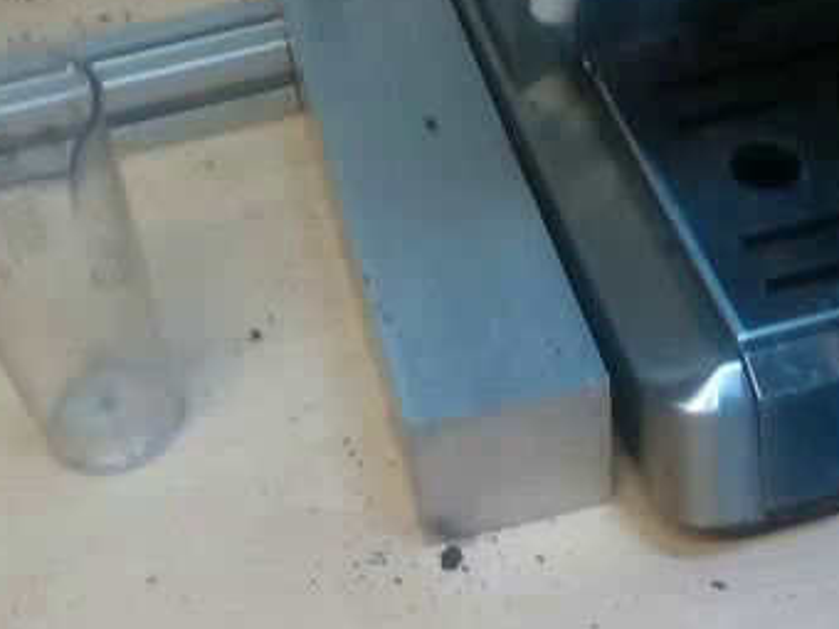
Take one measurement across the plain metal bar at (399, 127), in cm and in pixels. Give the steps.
Physical size ~ 4.9 cm
Opposite edges: (323, 149), (492, 102)
Size in pixels = sqrt((492 - 323)**2 + (149 - 102)**2) = 175 px
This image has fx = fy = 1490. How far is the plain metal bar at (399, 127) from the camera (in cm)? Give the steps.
Depth = focal length * physical size / size in pixels = 1490 * 4.9 / 175 = 41.7 cm
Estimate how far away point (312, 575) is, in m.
0.381
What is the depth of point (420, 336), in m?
0.367
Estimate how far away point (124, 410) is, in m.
0.400
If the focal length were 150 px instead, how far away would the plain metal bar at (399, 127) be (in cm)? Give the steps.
Depth = focal length * physical size / size in pixels = 150 * 4.9 / 175 = 4.2 cm
